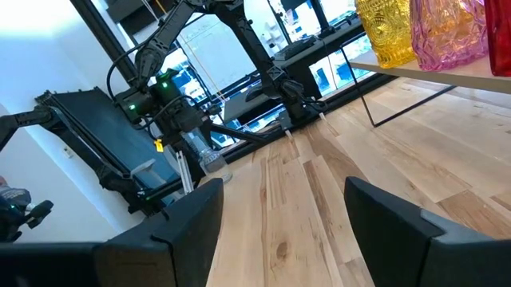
After a 0.2 metres push forward along its pointing axis, is the end effector still shy of the red vase @ column 497, row 25? True or false?
Answer:
False
How far off are the gripper fingertips from the amber-yellow vase @ column 384, row 14 (m)? Number only.
Answer:
0.301
What's the image-vertical offset of the pink vase @ column 449, row 37 from the gripper's line in the wrist camera (m)?
Answer:
0.065 up
How far do the fingertips need to slide left or right to match up with the pink vase @ column 449, row 37 (m)?
Answer:
0.155 to the right
Is the target, the red vase @ column 497, row 25, left or right of where the fingers are?
Answer:
right
Along the viewing direction, how far away is the pink vase @ column 449, row 37 (m)? Number only.
Answer:
0.225
How should the TCP move vertically in its camera image, up or down, to point straight at the red vase @ column 497, row 25?
Answer:
up
